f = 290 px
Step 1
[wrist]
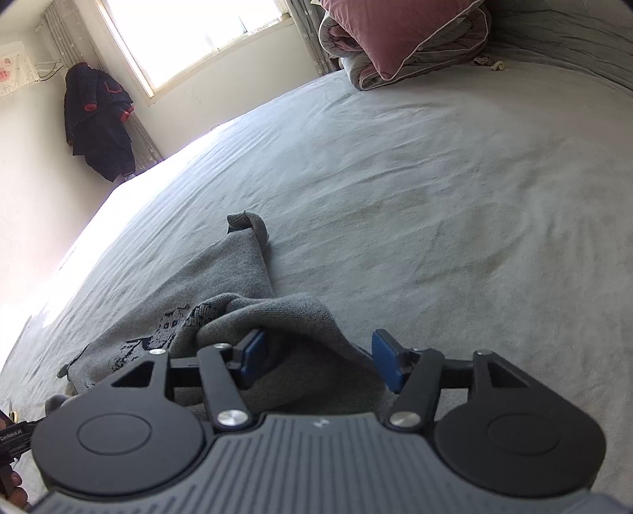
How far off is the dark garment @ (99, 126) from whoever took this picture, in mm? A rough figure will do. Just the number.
1639
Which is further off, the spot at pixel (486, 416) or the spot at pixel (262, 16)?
spot at pixel (262, 16)
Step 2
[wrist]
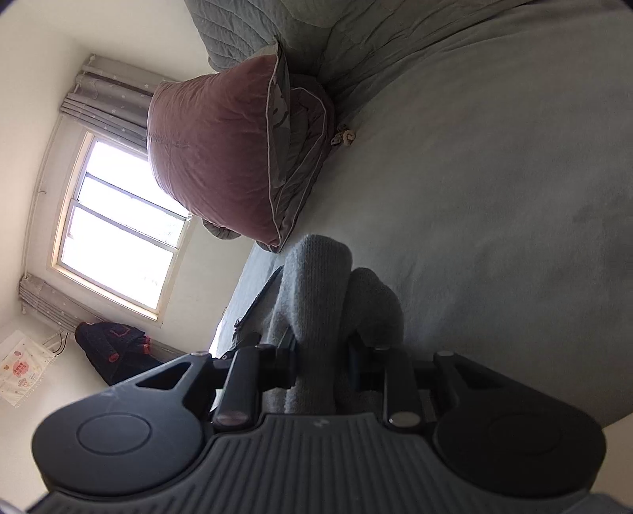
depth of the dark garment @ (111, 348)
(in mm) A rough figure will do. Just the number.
1981
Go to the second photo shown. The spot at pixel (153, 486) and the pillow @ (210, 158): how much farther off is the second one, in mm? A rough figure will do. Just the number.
510
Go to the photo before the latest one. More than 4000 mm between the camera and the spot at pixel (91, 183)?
No
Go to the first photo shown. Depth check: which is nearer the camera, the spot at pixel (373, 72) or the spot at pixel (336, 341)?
spot at pixel (336, 341)
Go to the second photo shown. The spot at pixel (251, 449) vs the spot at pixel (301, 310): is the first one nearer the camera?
Yes
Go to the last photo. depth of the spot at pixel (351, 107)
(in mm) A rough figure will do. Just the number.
609
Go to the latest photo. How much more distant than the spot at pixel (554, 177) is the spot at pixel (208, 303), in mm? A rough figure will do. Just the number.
2337
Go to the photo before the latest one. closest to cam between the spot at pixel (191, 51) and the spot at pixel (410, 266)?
spot at pixel (410, 266)
